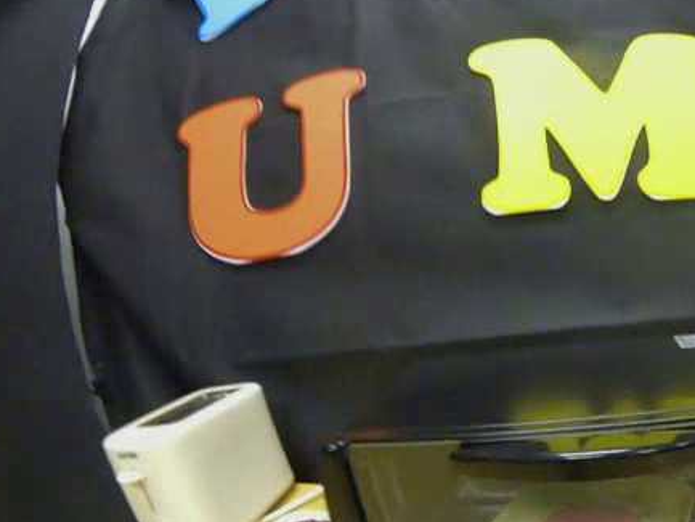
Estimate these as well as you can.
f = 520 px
### what is distance of point column 323, row 87 to the camera
[a] 0.102 metres
[b] 0.194 metres
[c] 0.692 metres
[d] 0.366 metres
[c] 0.692 metres

### Camera-to-point column 175, row 118 range?
[a] 0.431 metres
[b] 1.371 metres
[c] 2.444 metres
[d] 0.769 metres
[d] 0.769 metres

### Which one is farther, camera-wise: point column 554, row 341 or point column 138, row 145?
[a] point column 138, row 145
[b] point column 554, row 341
[a] point column 138, row 145

### I want to know how far point column 289, row 376 is from the camera.
[a] 1.316 metres
[b] 0.687 metres
[b] 0.687 metres

### Tell me the distance between the camera and point column 455, row 261.
[a] 0.973 metres
[b] 0.613 metres
[b] 0.613 metres

### Tell me how far into the scene point column 334, row 93 sits, measured from the camera.
[a] 0.685 metres
[b] 1.385 metres
[a] 0.685 metres

### Tell me how far it is between point column 554, row 341 and point column 455, row 261.
[a] 0.090 metres
[b] 0.164 metres
[b] 0.164 metres

### Between point column 138, row 145 and point column 289, row 376, what's the distance?
[a] 0.949 metres
[b] 0.490 metres
[b] 0.490 metres

